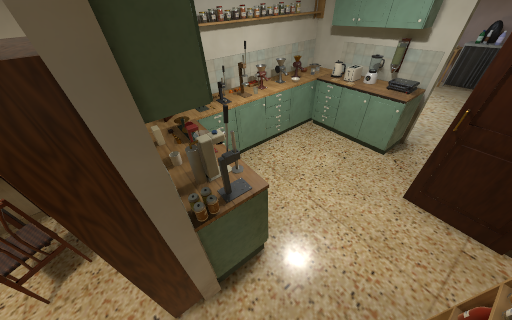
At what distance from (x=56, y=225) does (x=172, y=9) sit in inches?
113.47

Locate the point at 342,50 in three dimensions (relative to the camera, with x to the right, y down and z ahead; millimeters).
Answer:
(1458, -1846, 3246)

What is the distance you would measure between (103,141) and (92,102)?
0.396ft

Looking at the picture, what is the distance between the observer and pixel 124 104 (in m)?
0.58

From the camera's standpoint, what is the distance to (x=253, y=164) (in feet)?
9.47

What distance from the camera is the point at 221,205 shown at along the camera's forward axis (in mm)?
1257

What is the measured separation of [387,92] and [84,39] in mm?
3091

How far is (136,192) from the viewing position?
74.6cm

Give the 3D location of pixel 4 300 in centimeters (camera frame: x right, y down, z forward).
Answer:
(-216.0, 120.7, 165.4)

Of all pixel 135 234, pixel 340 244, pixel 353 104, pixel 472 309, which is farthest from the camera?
pixel 353 104

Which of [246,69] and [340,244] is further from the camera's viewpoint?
[246,69]

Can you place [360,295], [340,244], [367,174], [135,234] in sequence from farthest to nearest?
[367,174]
[340,244]
[360,295]
[135,234]

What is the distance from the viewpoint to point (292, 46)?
331.2 cm

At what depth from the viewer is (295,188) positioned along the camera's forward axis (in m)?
2.48

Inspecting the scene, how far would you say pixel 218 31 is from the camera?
2497 millimetres

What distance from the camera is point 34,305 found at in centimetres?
161.4

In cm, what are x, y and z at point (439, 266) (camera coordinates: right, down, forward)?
(161.3, 93.6, 169.3)

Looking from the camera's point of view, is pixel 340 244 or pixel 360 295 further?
pixel 340 244

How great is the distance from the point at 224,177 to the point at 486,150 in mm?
2093

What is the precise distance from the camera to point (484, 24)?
13.829ft

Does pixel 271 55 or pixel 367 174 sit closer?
pixel 367 174

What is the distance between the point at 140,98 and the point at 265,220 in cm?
129.3

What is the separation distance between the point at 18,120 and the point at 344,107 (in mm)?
3311
